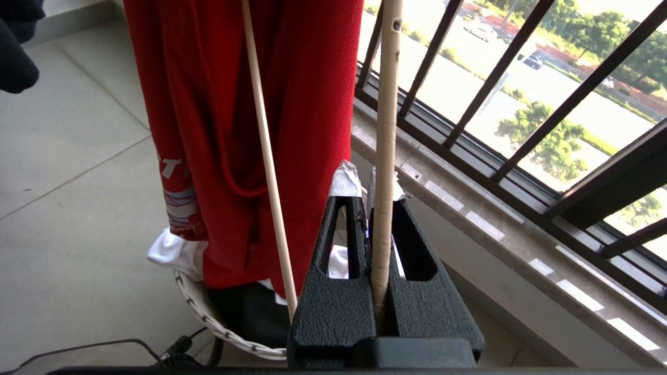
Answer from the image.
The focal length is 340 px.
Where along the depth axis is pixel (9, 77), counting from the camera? From the lens, pixel (9, 77) is about 17.8 inches away.
